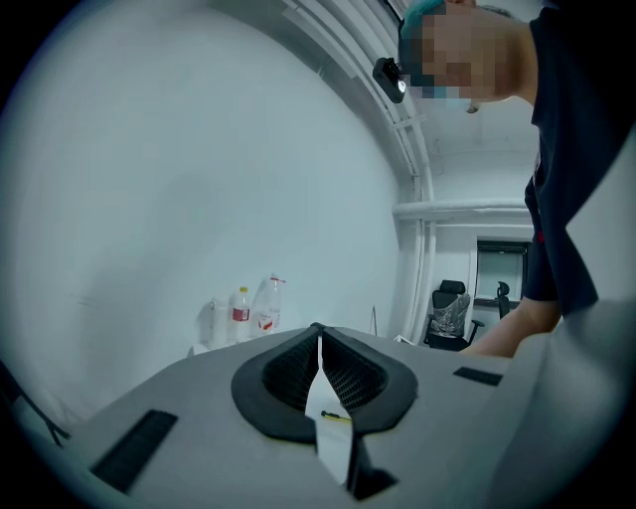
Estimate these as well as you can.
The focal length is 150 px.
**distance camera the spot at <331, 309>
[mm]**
1048 millimeters or so.

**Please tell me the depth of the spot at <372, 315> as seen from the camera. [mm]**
The camera is 1590 millimeters from the spot at <372, 315>.

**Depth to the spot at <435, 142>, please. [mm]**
1722 millimeters or so.

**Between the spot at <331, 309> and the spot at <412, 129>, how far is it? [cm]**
Just about 231.6 centimeters.

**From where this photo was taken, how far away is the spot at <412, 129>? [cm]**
139.5 centimeters, roughly.

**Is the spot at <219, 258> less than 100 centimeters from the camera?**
yes

